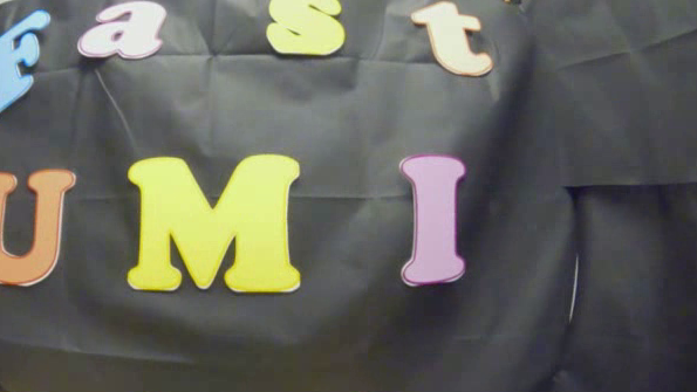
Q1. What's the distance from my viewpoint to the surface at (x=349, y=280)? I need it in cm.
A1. The depth is 74.1cm.

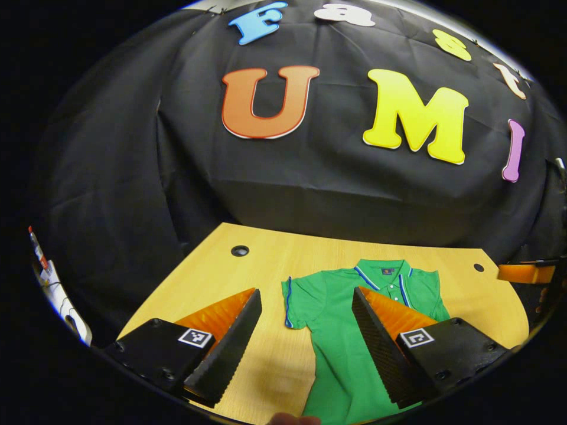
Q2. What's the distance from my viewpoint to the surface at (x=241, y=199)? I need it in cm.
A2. The depth is 60.2cm.

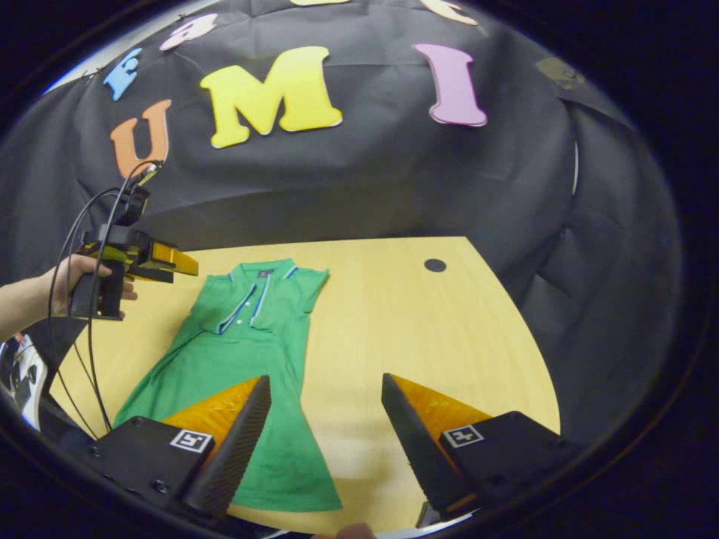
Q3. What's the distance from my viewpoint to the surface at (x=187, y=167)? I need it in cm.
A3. The depth is 49.2cm.

